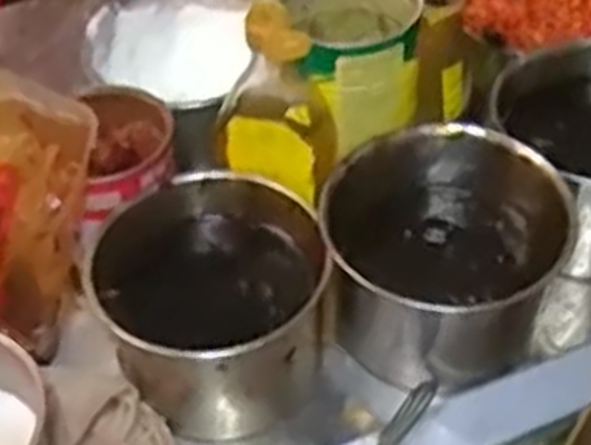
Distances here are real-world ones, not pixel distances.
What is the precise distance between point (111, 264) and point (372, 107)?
7.93 inches

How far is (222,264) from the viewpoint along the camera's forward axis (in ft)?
2.441

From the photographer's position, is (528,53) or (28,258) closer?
(28,258)

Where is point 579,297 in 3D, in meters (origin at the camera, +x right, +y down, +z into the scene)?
(0.202, 0.053, 0.795)

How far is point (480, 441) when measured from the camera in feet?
2.323

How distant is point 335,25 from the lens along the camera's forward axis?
794 millimetres

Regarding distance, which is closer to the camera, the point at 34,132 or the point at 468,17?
the point at 34,132

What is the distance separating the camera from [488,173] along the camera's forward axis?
0.726m

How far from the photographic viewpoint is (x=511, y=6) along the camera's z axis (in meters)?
0.852

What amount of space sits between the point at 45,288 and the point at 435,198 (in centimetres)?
27.0

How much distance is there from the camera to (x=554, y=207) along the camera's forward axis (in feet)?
2.342

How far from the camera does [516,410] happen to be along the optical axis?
0.723 metres

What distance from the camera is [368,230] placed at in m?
0.756

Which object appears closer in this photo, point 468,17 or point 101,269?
point 101,269

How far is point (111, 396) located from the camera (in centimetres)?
69.2

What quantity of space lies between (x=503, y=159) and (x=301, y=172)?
0.129m

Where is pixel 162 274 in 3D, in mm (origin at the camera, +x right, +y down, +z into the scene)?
(-89, 35, 737)

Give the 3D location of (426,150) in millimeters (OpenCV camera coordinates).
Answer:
(89, -49, 760)

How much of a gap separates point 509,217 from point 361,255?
4.01 inches

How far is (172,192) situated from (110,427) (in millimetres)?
157

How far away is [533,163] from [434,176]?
2.95 inches
